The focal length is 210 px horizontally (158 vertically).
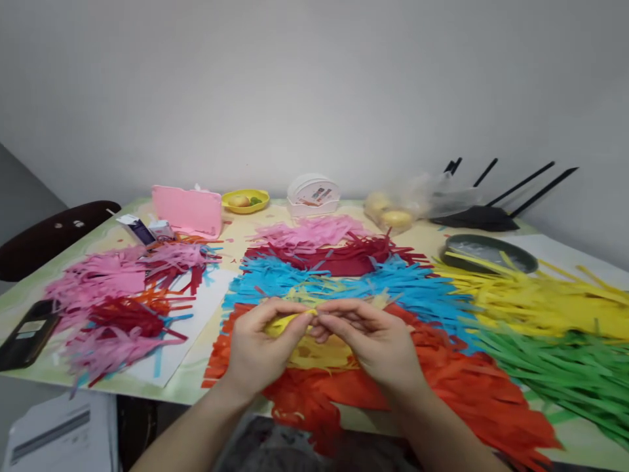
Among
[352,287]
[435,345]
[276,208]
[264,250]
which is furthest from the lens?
[276,208]

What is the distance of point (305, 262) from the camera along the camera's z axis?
540 mm

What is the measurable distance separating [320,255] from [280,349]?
0.405m

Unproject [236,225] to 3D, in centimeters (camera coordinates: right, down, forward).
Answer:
(-26.9, -4.8, 68.2)

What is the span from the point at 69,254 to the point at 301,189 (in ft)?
2.546

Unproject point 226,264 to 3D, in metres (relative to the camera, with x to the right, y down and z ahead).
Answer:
(-0.234, 0.100, 0.522)

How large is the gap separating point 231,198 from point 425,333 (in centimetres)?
70.8

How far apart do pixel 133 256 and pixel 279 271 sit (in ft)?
1.353

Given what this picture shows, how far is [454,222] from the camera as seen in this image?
83.2 cm

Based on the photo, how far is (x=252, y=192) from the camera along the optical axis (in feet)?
2.635

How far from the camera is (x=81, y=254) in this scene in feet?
1.553

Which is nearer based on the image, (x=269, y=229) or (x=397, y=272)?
(x=397, y=272)

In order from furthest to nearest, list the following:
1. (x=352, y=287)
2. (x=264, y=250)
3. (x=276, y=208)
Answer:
(x=276, y=208) → (x=264, y=250) → (x=352, y=287)

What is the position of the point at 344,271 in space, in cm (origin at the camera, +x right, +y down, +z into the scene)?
(6.5, 11.3, 53.4)

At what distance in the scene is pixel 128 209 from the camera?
71.1 centimetres

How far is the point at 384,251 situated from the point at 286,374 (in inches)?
16.23

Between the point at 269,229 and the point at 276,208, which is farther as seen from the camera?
the point at 276,208

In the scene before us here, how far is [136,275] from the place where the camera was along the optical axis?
0.424m

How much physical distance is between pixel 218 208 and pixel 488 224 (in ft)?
2.831

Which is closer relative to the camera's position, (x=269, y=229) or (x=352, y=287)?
(x=352, y=287)

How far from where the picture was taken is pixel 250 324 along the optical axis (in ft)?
0.637

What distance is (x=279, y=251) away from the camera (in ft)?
1.865

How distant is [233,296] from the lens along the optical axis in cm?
43.3
